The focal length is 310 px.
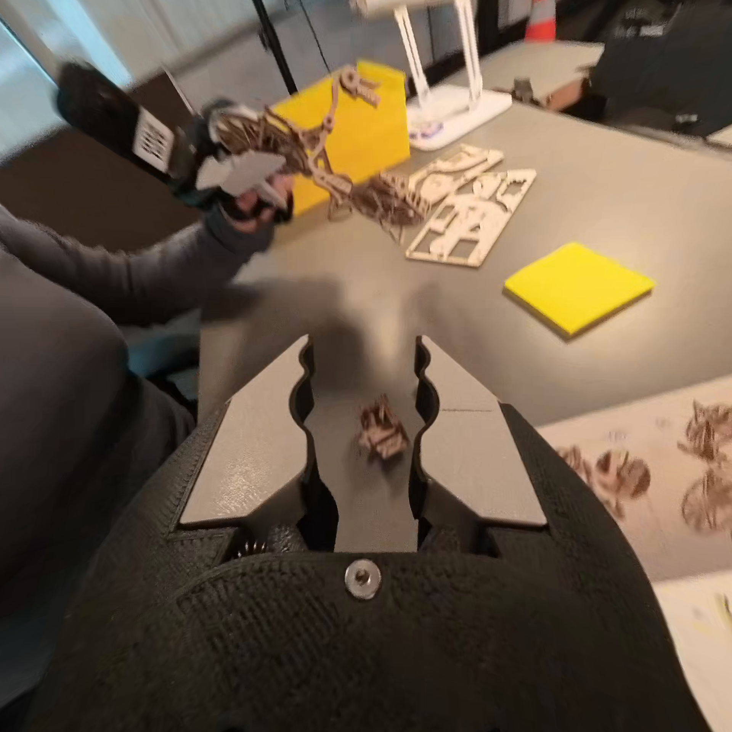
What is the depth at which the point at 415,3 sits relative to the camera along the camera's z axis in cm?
42.2

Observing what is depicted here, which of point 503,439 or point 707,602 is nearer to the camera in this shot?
point 503,439

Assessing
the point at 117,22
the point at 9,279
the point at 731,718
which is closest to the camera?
the point at 731,718

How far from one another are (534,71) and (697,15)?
222 millimetres

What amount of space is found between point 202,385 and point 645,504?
0.388 meters

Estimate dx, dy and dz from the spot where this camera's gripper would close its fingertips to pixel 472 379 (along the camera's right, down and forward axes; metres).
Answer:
(0.036, 0.018, -0.050)

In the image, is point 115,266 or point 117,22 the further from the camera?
point 117,22

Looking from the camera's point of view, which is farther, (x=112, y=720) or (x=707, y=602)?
(x=707, y=602)

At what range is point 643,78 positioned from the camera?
411 mm

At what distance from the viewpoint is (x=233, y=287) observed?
1.514 feet

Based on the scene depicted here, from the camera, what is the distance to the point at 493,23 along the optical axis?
1242mm

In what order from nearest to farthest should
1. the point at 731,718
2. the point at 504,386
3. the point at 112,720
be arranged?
1. the point at 112,720
2. the point at 731,718
3. the point at 504,386

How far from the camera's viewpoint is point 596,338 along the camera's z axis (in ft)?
0.777

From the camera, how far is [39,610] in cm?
24.3

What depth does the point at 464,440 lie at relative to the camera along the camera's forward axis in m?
0.080

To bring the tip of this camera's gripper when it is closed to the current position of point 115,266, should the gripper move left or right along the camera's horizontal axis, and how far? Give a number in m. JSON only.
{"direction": "left", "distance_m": 0.343}

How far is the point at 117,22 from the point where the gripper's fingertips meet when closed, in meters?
3.044

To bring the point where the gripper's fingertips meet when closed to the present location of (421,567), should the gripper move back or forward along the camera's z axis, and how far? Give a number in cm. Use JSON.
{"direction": "back", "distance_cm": 10.2}

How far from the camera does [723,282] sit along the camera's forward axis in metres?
0.229

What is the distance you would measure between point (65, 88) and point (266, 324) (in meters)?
0.236

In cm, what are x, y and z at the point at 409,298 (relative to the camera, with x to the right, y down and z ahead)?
(4.6, -7.2, 32.5)

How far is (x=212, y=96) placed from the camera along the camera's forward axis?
7.090ft

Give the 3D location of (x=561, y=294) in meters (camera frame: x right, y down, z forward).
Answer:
(0.166, -0.061, 0.260)

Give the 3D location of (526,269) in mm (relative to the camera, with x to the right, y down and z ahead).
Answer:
(150, -90, 286)

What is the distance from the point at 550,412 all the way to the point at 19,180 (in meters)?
3.370

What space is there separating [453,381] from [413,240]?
12.53 inches

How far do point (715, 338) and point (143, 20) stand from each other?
121.76 inches
